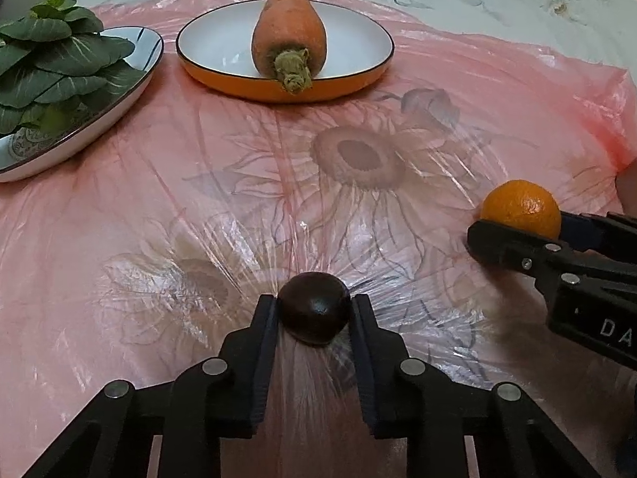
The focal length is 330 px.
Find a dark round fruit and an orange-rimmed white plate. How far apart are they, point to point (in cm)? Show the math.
Dark round fruit: pixel (313, 302), depth ≈ 10.8 cm
Orange-rimmed white plate: pixel (212, 45), depth ≈ 21.4 cm
Offset in the image plane ≈ 17.7 cm
Depth offset = 21.4 - 10.8 = 10.6 cm
Straight-line distance = √(offset in the image plane² + depth offset²) = √(17.7² + 10.6²) = 20.6 cm
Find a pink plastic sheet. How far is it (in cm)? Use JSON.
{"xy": [117, 264], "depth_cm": 11.6}
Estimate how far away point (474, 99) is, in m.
0.22
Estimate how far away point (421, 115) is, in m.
0.20
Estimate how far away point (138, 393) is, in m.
0.07
